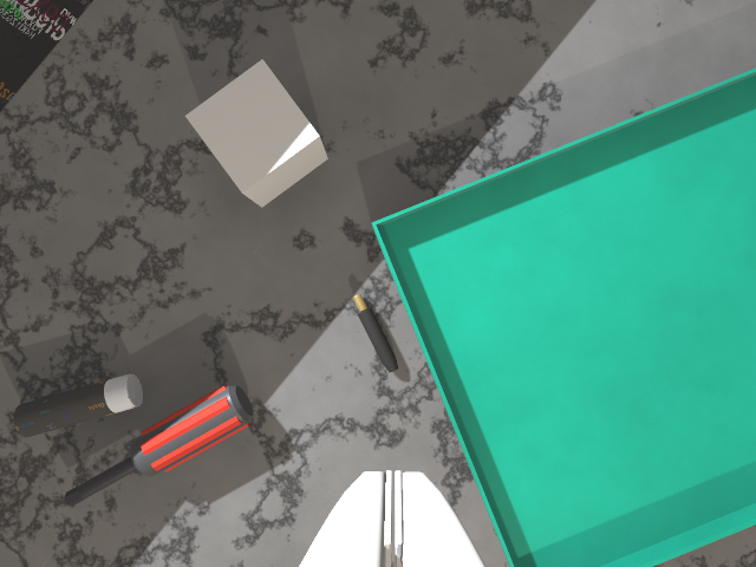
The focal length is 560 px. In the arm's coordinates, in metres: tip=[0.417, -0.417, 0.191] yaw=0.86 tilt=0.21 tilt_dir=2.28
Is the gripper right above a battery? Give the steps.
Battery: at (78, 405)
Spot straight below the gripper: (384, 377)
Error right in the image ≈ -0.183 m
Error up in the image ≈ -0.015 m
Image right, in the arm's axes = (cos(yaw), sin(yaw)) = (cos(0.86), sin(0.86)) = (0.652, 0.758)
Image up, in the arm's axes = (-sin(yaw), cos(yaw)) = (-0.758, 0.652)
Move = error right × image right + error up × image up = -0.183 × (0.652, 0.758) + (-0.015) × (-0.758, 0.652) = (-0.108, -0.148) m
New position = tip + move = (0.417, -0.417) + (-0.108, -0.148) = (0.309, -0.565) m
Distance to move = √((-0.108)² + (-0.148)²) = 0.183 m
Lined up (within 0.02 m)? 0.183 ≥ 0.02, so no
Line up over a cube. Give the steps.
Cube: at (259, 135)
Spot straight below the gripper: (384, 377)
Error right in the image ≈ -0.070 m
Error up in the image ≈ 0.139 m
Image right, in the arm's axes = (cos(yaw), sin(yaw)) = (cos(0.86), sin(0.86)) = (0.652, 0.758)
Image up, in the arm's axes = (-sin(yaw), cos(yaw)) = (-0.758, 0.652)
Move = error right × image right + error up × image up = -0.070 × (0.652, 0.758) + 0.139 × (-0.758, 0.652) = (-0.151, 0.038) m
New position = tip + move = (0.417, -0.417) + (-0.151, 0.038) = (0.266, -0.379) m
Distance to move = √((-0.151)² + 0.038²) = 0.156 m
Already lined up (within 0.02 m)? 0.156 ≥ 0.02, so no
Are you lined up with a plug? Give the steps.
Plug: at (376, 334)
Spot straight below the gripper: (384, 377)
Error right in the image ≈ -0.006 m
Error up in the image ≈ 0.027 m
Image right, in the arm's axes = (cos(yaw), sin(yaw)) = (cos(0.86), sin(0.86)) = (0.652, 0.758)
Image up, in the arm's axes = (-sin(yaw), cos(yaw)) = (-0.758, 0.652)
Move = error right × image right + error up × image up = -0.006 × (0.652, 0.758) + 0.027 × (-0.758, 0.652) = (-0.024, 0.013) m
New position = tip + move = (0.417, -0.417) + (-0.024, 0.013) = (0.393, -0.404) m
Distance to move = √((-0.024)² + 0.013²) = 0.027 m
Lined up (within 0.02 m)? 0.027 ≥ 0.02, so no
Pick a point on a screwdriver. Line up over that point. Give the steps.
Screwdriver: at (176, 438)
Spot straight below the gripper: (384, 377)
Error right in the image ≈ -0.122 m
Error up in the image ≈ -0.033 m
Image right, in the arm's axes = (cos(yaw), sin(yaw)) = (cos(0.86), sin(0.86)) = (0.652, 0.758)
Image up, in the arm's axes = (-sin(yaw), cos(yaw)) = (-0.758, 0.652)
Move = error right × image right + error up × image up = -0.122 × (0.652, 0.758) + (-0.033) × (-0.758, 0.652) = (-0.055, -0.114) m
New position = tip + move = (0.417, -0.417) + (-0.055, -0.114) = (0.362, -0.531) m
Distance to move = √((-0.055)² + (-0.114)²) = 0.127 m
Already lined up (within 0.02 m)? 0.127 ≥ 0.02, so no
